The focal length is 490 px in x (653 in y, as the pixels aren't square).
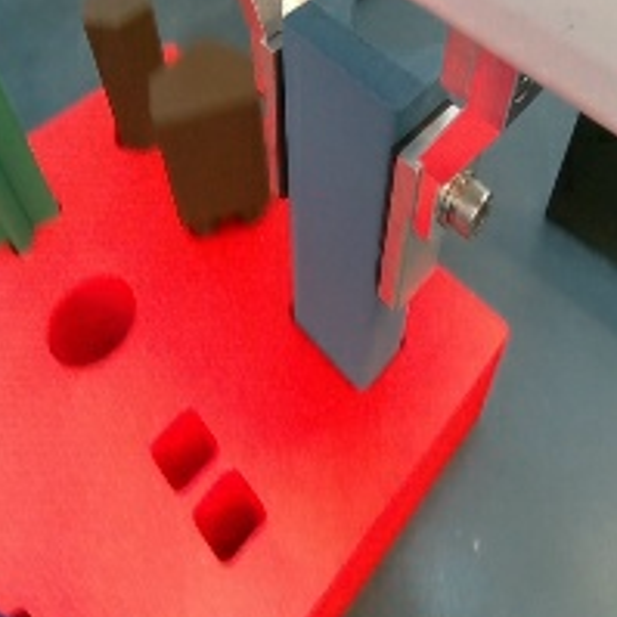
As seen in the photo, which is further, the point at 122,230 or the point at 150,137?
the point at 150,137

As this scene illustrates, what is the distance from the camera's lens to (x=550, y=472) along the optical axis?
20.9 cm

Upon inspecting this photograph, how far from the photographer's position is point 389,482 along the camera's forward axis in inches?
6.24

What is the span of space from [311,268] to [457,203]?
0.206 feet

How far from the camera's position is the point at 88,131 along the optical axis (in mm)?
255

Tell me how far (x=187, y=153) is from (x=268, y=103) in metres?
0.055

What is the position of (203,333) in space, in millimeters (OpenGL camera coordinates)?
(-41, -7, -190)

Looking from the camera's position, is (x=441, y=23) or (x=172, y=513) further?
(x=441, y=23)

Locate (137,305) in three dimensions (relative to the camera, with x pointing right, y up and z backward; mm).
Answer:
(-70, 1, -199)

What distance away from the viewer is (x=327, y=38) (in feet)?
0.385

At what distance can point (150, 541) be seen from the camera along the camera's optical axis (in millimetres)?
153

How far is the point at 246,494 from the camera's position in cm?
16.9

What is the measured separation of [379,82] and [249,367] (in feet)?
0.322

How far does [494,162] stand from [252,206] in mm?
176

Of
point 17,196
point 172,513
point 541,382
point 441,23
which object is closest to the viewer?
point 172,513

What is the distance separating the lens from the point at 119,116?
0.769 ft

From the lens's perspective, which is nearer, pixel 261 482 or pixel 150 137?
pixel 261 482

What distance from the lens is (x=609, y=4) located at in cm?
6.0

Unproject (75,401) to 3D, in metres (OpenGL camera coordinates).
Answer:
(-0.086, -0.026, -0.179)

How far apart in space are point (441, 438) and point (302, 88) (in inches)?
4.09

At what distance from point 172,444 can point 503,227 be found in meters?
0.205

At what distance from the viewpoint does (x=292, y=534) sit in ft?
0.498

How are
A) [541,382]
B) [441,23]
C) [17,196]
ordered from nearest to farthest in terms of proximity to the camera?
[17,196]
[541,382]
[441,23]
